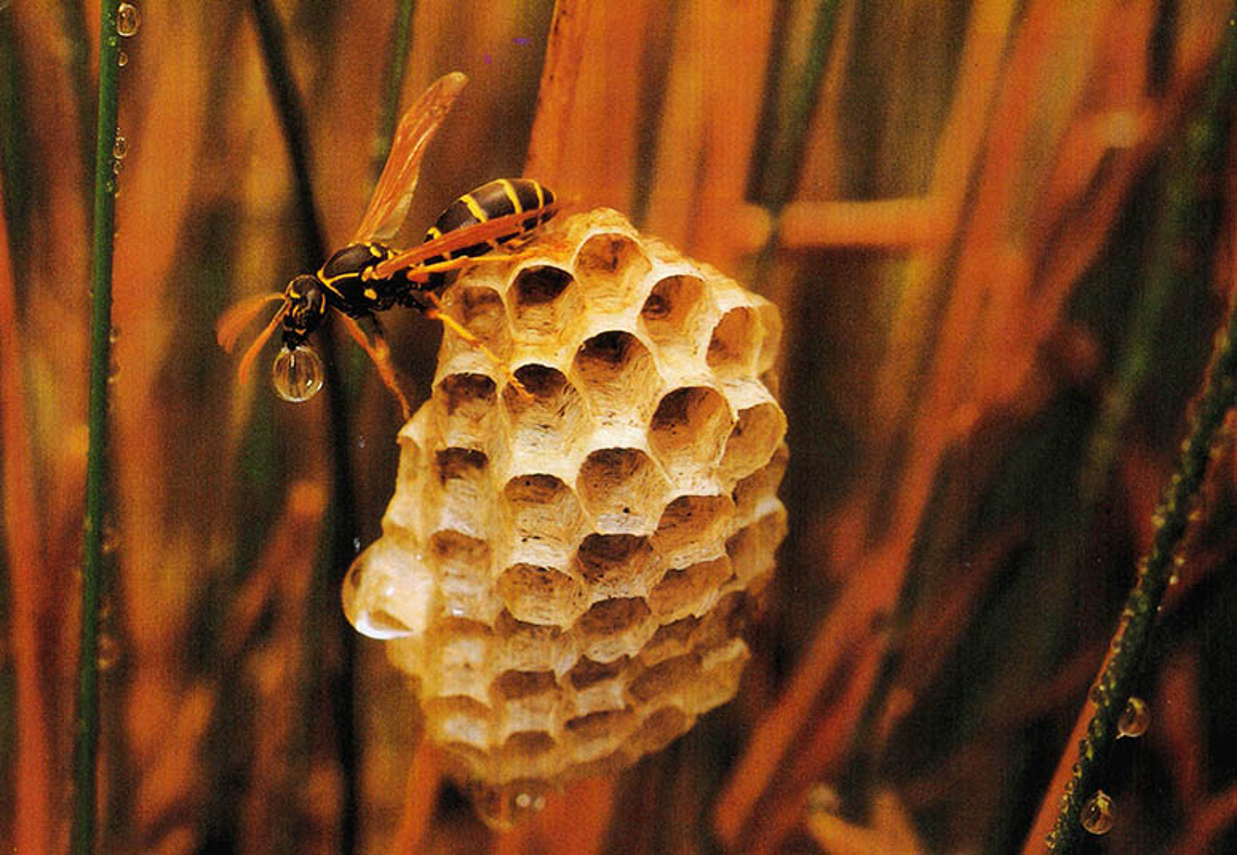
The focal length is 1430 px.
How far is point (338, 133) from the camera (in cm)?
9.3
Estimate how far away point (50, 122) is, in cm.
9.3
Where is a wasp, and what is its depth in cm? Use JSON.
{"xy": [389, 267], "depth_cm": 8.0}
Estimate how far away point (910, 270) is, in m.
0.11
